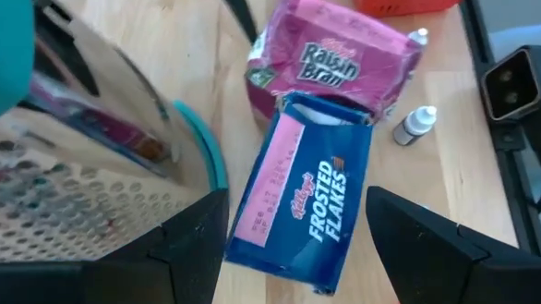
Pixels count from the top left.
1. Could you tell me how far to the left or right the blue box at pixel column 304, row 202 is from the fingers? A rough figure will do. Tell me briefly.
Around 3 mm to the right.
